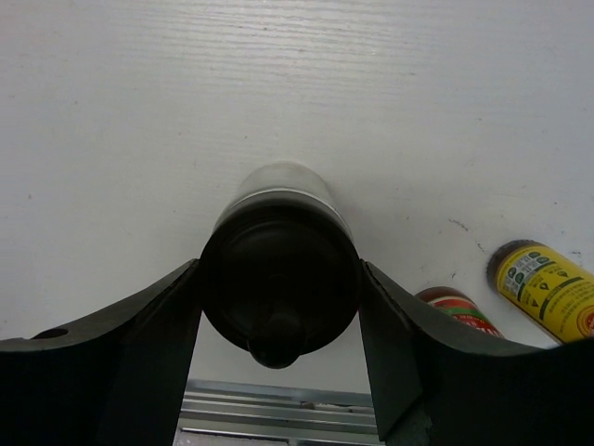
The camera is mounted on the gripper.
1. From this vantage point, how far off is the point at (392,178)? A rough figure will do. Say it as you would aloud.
Twenty-three centimetres.
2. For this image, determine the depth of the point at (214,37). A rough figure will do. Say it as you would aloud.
Twenty-one centimetres.
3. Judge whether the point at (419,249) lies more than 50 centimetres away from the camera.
No.
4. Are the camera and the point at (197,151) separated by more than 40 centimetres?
No.
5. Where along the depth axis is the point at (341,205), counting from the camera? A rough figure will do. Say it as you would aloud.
Twenty-four centimetres.
